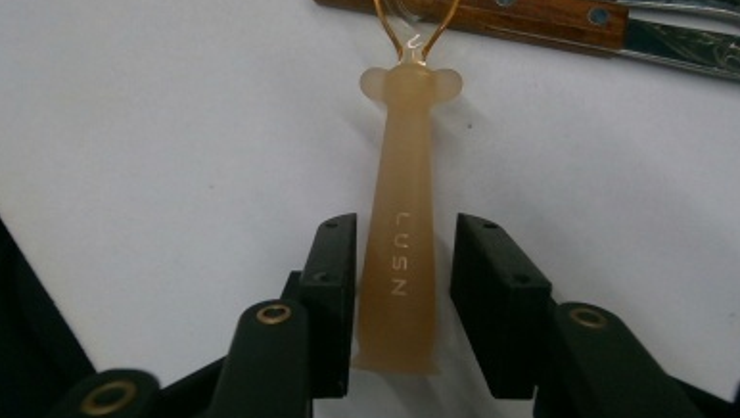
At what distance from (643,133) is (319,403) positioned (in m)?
0.115

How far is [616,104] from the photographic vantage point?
123 mm

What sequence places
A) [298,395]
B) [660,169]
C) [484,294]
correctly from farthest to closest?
[660,169], [484,294], [298,395]

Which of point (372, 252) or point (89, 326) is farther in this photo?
point (89, 326)

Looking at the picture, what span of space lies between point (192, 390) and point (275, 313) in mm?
16

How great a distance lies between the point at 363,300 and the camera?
0.278 ft

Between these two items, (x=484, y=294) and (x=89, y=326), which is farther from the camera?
(x=89, y=326)

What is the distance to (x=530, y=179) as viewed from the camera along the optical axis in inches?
4.63

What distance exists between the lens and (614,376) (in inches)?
2.10

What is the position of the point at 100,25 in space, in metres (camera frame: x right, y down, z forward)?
(-0.095, -0.064, 0.145)

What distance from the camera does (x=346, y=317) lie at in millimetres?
70

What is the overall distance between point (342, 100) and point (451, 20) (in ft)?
0.139

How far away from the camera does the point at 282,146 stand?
12.6cm

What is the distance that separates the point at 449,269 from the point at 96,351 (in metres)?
0.097

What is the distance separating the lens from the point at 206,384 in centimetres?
6.1

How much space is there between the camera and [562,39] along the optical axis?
127 mm

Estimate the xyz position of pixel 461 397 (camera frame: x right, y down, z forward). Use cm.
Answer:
(2.2, 4.6, 10.1)

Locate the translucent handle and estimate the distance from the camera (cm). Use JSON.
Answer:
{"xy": [405, 265], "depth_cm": 8.3}
